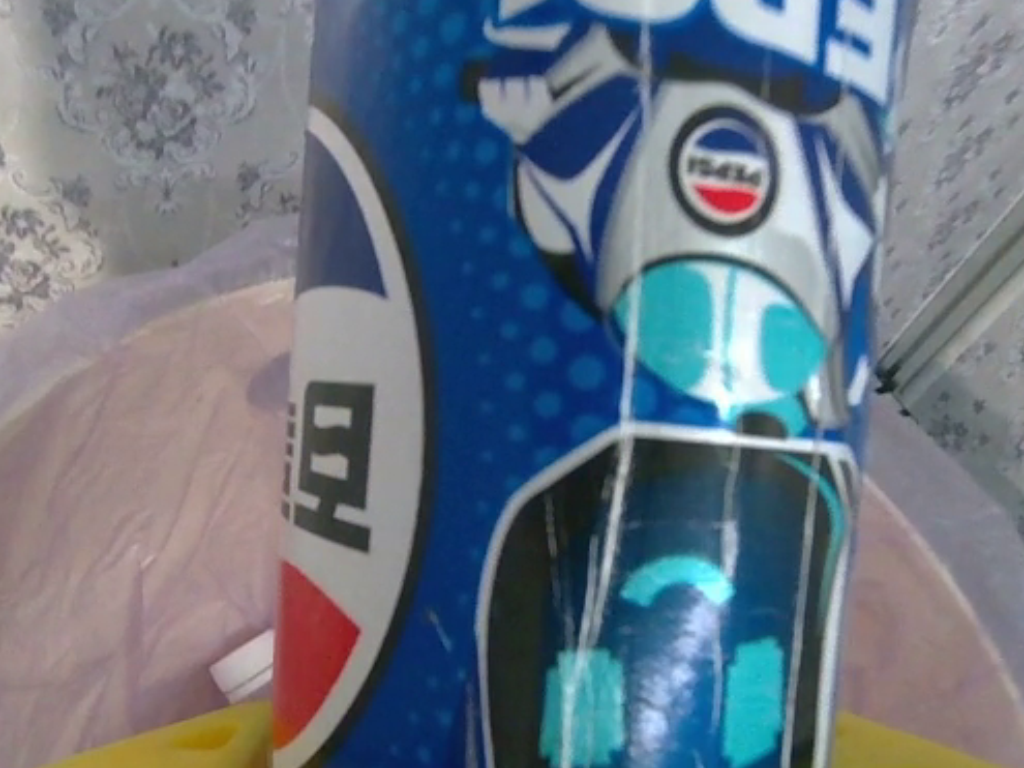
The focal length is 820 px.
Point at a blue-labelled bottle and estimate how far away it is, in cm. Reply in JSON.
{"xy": [598, 154], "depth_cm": 5.6}
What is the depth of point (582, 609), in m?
0.055
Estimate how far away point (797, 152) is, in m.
0.057
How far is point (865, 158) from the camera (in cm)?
6.0
